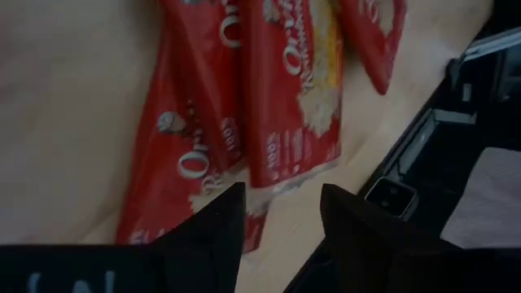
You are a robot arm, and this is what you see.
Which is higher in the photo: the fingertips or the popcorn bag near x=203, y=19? The popcorn bag near x=203, y=19 is higher in the photo.
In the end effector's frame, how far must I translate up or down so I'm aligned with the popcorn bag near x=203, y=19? The gripper should go 2.7 in up.
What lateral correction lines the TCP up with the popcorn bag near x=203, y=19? Maybe 1.4 in to the left.
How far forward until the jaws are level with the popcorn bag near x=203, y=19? 1.0 in forward.
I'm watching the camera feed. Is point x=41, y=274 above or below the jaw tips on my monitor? In the photo, point x=41, y=274 is below the jaw tips.
